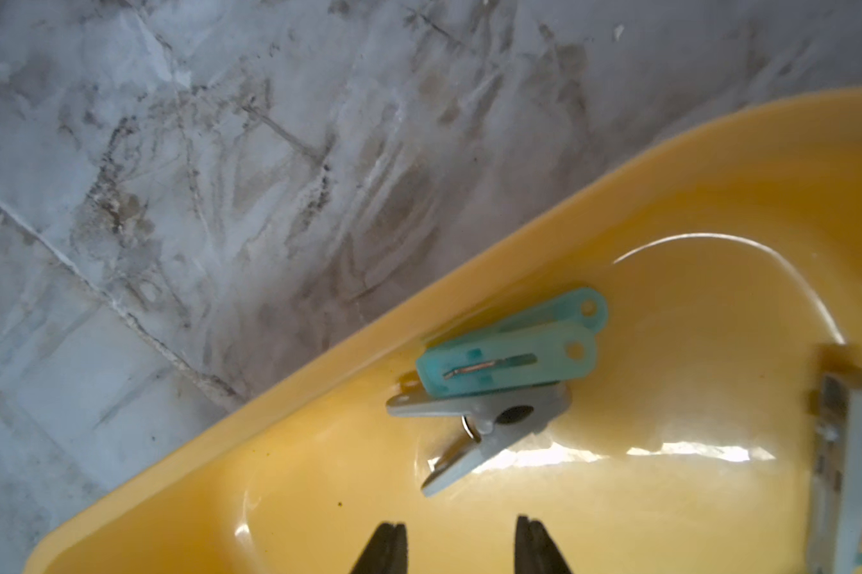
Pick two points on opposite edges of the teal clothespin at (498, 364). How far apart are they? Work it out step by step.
Real span ≈ 5.5 cm
Edge pixels: (429, 393), (605, 322)
Apparent span = sqrt((605 - 429)^2 + (393 - 322)^2) = 190 px
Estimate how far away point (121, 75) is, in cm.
15.4
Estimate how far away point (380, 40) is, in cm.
12.8
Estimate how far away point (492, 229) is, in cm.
12.9
